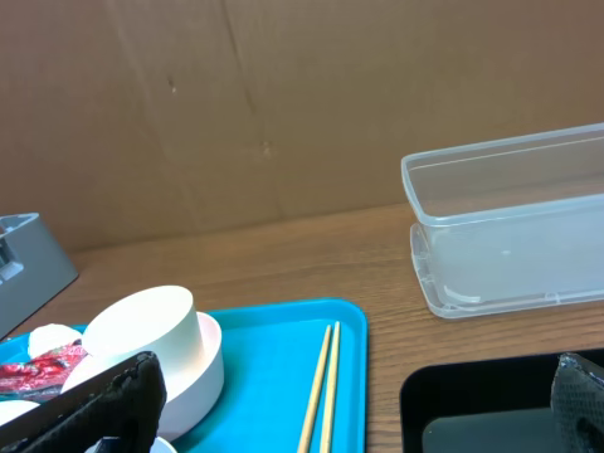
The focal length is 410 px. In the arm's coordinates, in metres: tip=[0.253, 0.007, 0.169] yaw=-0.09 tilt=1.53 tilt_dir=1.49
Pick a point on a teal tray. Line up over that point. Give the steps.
Teal tray: at (252, 422)
Spot straight below the gripper: below the image
Error right in the image ≈ -0.114 m
Error up in the image ≈ 0.139 m
Image right, in the arm's axes = (cos(yaw), sin(yaw)) = (cos(-0.09), sin(-0.09)) = (0.996, -0.090)
Image up, in the arm's axes = (-sin(yaw), cos(yaw)) = (0.090, 0.996)
Move = error right · image right + error up · image up = -0.114 · (0.996, -0.090) + 0.139 · (0.090, 0.996) = (-0.101, 0.149) m
New position = tip + move = (0.253, 0.007) + (-0.101, 0.149) = (0.152, 0.156) m
Length of the move = √((-0.101)² + 0.149²) = 0.180 m
Lined up already (within 0.02 m)? 0.180 ≥ 0.02, so no
